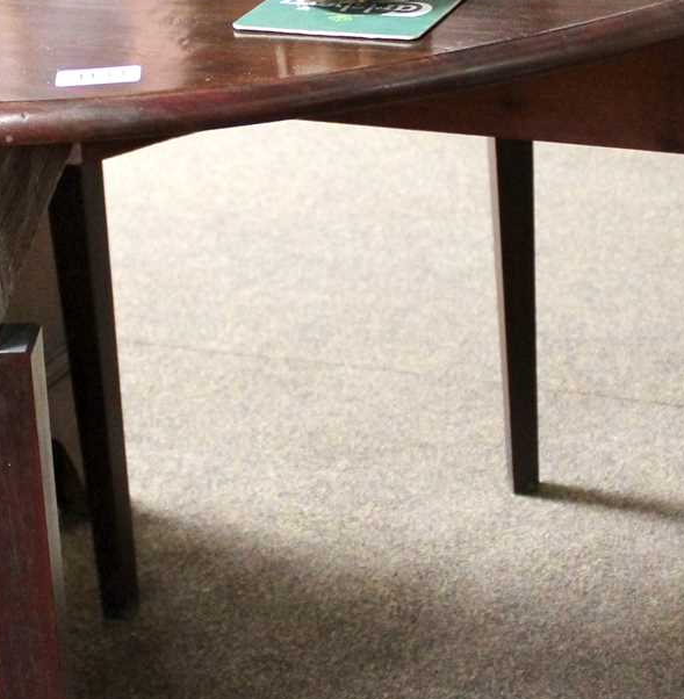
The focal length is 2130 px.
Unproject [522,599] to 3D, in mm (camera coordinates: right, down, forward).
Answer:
(155, 216, 1828)

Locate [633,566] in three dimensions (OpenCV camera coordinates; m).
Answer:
(0.26, 0.19, 1.87)

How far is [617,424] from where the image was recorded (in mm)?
2122

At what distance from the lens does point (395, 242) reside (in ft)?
8.45

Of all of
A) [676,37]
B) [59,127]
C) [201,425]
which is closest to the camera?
[59,127]

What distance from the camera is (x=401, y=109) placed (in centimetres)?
125

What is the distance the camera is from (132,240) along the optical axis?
8.66ft

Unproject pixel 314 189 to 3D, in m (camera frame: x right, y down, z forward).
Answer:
(-0.04, -0.21, 2.75)

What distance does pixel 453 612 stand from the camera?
181cm

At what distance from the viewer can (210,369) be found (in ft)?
7.52

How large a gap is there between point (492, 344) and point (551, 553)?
0.45 metres

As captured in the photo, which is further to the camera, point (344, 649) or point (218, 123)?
point (344, 649)

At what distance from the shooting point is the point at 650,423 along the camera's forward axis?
212 cm

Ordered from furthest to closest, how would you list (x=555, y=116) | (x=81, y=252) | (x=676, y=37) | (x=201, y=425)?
1. (x=201, y=425)
2. (x=81, y=252)
3. (x=555, y=116)
4. (x=676, y=37)

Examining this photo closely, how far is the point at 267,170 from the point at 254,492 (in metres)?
0.89

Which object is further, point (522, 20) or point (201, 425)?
point (201, 425)

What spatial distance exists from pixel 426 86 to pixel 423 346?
4.64 feet

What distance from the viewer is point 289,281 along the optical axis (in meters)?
2.49

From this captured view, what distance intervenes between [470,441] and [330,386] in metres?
0.20

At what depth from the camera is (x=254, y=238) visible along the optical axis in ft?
8.60

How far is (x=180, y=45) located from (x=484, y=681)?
0.91 meters

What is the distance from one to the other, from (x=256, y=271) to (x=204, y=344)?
20 centimetres

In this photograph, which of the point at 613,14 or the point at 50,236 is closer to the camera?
the point at 613,14
